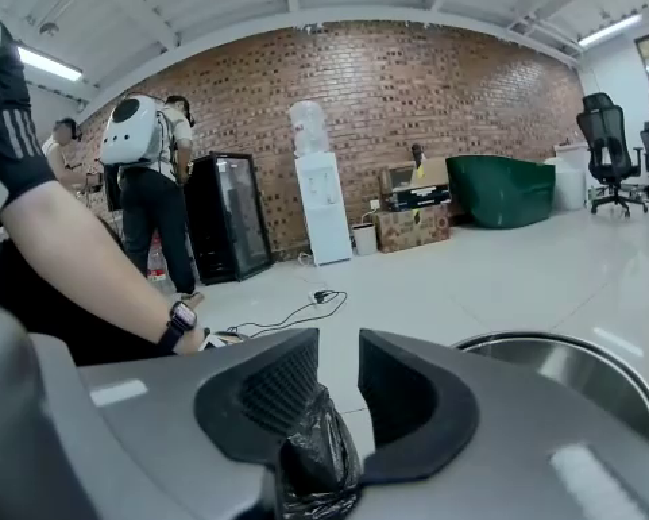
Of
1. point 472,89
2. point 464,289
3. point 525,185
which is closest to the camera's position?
point 464,289

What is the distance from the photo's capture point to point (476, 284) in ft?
2.657

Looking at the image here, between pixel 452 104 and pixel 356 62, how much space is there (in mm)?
1116

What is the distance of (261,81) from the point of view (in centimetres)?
152.8

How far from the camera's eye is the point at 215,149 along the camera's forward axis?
1.732m

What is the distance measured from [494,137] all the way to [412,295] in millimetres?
2278

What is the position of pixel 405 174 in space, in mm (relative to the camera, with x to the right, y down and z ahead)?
(647, -671, 1455)

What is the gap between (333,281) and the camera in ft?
4.138

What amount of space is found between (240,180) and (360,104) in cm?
134.0

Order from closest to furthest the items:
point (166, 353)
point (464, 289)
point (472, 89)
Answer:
point (166, 353) < point (464, 289) < point (472, 89)

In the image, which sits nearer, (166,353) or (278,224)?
(166,353)

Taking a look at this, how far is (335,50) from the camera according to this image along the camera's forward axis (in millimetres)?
1412

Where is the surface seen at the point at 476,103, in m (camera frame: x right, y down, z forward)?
(1.704, -1.706, 1.503)

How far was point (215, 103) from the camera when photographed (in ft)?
5.213

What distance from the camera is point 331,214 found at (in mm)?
1495

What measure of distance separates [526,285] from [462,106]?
2.070m

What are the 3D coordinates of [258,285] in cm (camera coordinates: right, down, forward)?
(-47.6, 19.0, 145.5)

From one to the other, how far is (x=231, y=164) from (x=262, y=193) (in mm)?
420

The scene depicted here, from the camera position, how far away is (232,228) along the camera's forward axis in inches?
62.65

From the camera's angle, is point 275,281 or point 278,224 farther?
point 278,224

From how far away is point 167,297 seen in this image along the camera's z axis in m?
1.527

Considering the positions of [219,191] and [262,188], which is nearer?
[219,191]

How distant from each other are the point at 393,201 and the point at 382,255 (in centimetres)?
47.2
